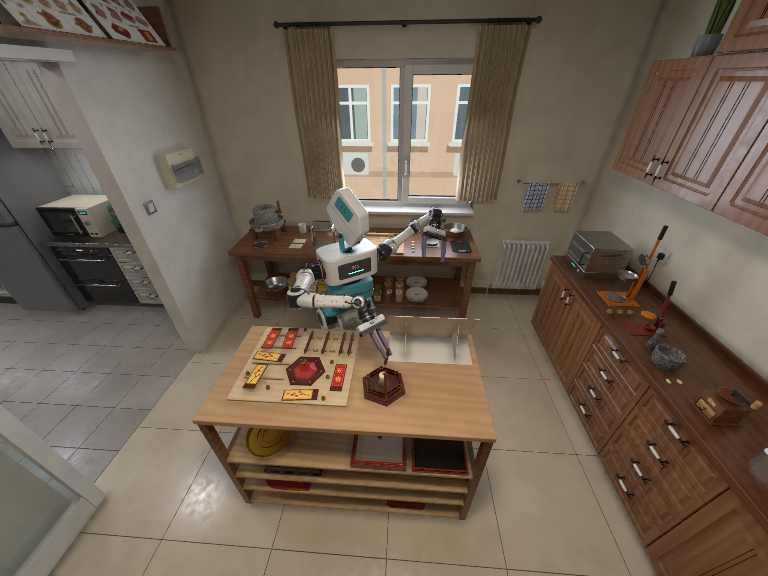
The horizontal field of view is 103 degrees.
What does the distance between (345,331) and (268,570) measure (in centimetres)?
123.3

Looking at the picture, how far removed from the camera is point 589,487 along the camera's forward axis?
180.9cm

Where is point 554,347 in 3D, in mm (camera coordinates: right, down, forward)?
(1373, 479, 2443)

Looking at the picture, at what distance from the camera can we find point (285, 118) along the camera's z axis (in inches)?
102.09

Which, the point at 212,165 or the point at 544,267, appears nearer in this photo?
the point at 212,165

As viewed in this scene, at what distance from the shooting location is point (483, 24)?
7.113 feet

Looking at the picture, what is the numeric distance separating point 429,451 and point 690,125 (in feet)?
6.843

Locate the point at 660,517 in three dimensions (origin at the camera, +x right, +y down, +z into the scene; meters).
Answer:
(1.289, 1.070, 1.414)

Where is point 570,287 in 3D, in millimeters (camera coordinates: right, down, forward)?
(1369, -4, 2226)

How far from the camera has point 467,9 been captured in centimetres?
212.9

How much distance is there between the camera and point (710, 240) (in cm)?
168.9

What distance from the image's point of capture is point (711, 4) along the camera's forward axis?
172.7cm

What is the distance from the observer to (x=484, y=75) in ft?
7.426

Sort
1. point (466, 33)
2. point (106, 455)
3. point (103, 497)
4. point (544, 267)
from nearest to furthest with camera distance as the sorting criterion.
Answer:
1. point (103, 497)
2. point (106, 455)
3. point (466, 33)
4. point (544, 267)

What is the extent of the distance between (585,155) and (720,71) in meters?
1.233

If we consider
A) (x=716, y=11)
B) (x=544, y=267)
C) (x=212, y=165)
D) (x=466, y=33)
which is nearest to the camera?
(x=716, y=11)

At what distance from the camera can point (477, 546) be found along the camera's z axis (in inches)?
62.36

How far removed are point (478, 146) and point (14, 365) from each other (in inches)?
172.89

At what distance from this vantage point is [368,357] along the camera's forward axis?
61.29 inches

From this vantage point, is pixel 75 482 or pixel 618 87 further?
pixel 618 87

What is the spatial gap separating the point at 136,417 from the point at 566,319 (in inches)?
127.97

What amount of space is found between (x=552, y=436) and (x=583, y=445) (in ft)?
0.616

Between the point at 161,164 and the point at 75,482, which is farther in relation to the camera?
the point at 161,164
